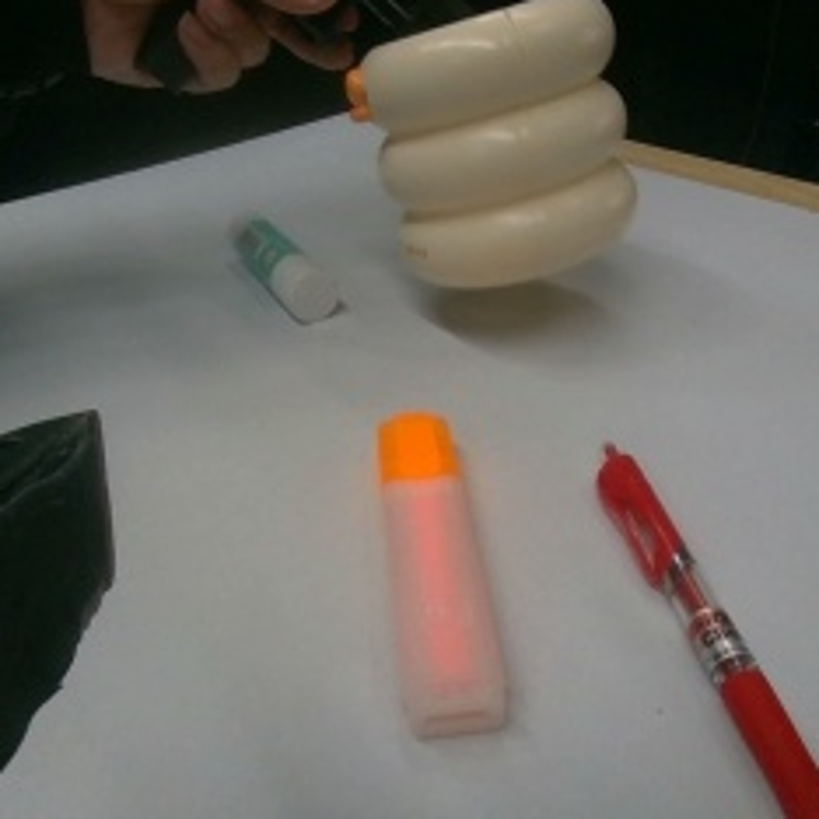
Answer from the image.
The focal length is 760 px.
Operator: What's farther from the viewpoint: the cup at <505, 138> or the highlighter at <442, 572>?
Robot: The cup
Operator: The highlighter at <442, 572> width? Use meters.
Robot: 0.028 m
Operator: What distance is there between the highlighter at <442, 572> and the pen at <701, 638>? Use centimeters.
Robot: 6.9 cm
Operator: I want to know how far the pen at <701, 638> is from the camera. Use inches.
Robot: 7.7 in
